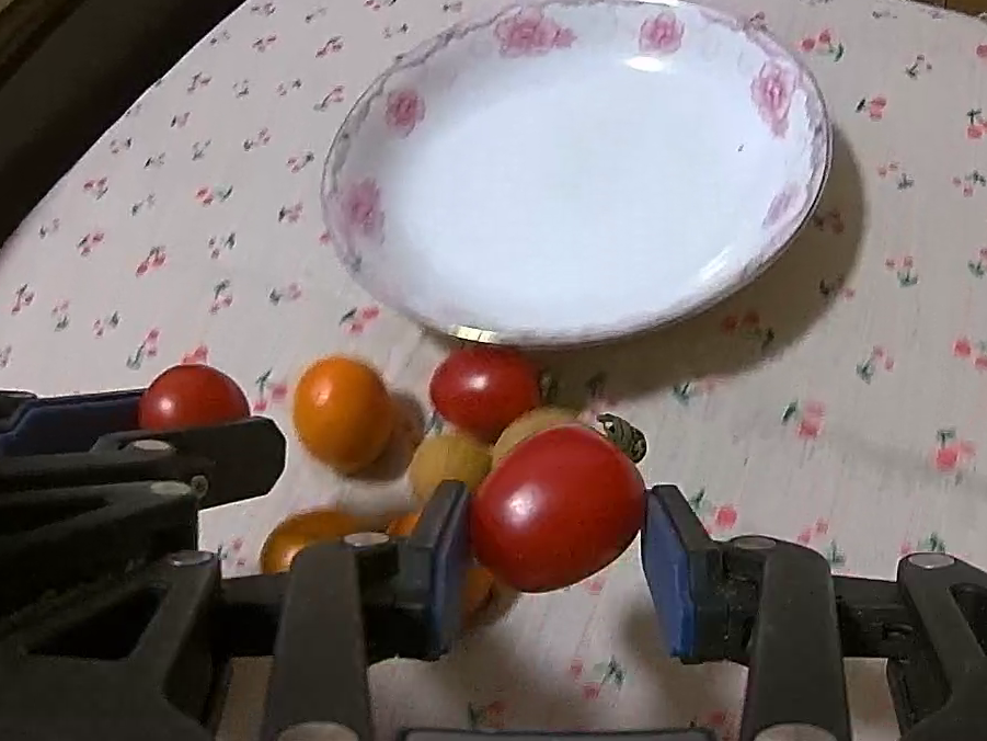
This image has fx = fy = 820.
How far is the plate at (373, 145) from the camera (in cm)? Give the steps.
Real size: about 18.3 cm
Edge pixels: (322, 215), (832, 123)
Size in pixels = sqrt((832 - 322)^2 + (215 - 123)^2) = 518 px
Distance from the camera = focal length * real size / size in pixels = 820 * 18.3 / 518 = 29.0 cm
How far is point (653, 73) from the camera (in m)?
0.34
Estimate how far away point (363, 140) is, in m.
0.31
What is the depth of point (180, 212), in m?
0.35
